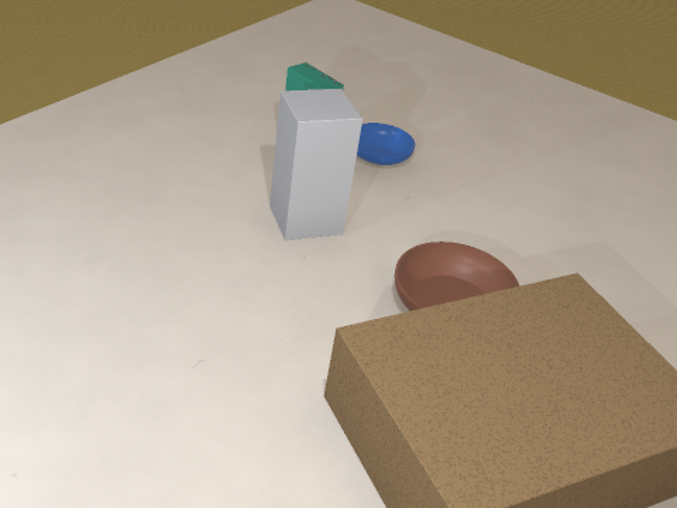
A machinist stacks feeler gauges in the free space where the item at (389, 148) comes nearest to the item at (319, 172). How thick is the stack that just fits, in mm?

88

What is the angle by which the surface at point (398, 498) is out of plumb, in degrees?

0

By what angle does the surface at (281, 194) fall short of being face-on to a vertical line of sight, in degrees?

90

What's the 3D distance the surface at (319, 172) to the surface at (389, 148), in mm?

235

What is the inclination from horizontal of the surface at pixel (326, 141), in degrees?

90

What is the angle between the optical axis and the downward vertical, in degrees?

52

